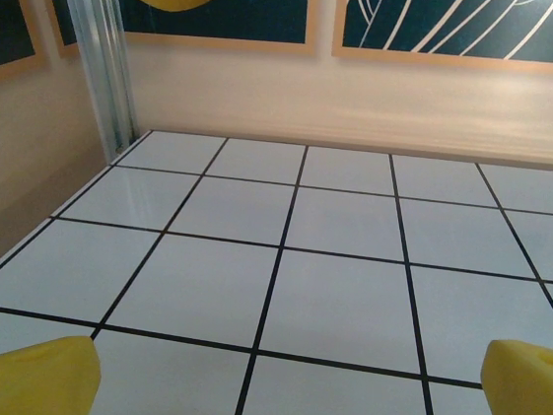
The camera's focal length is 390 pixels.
Estimate how far from the lens the metal post near x=104, y=66 is.
A: 804 millimetres B: 267 millimetres C: 463 millimetres D: 1394 millimetres
C
Estimate the camera's range to the surface at x=333, y=54.
A: 204 millimetres B: 439 millimetres
B
For this image, is the camera closer to the surface at x=417, y=147 or not, when compared with the surface at x=318, y=309?
A: No B: Yes
A
Depth-wise, the surface at x=89, y=127 or the surface at x=299, y=354: which comes first?
A: the surface at x=89, y=127 B: the surface at x=299, y=354
B
how far is the surface at x=145, y=334 from the metal post near x=104, y=66 in real life
A: 352 millimetres B: 47 millimetres C: 92 millimetres D: 180 millimetres
A
What's farther from the viewpoint: the surface at x=453, y=111 or the surface at x=145, y=334?
A: the surface at x=453, y=111 B: the surface at x=145, y=334
A
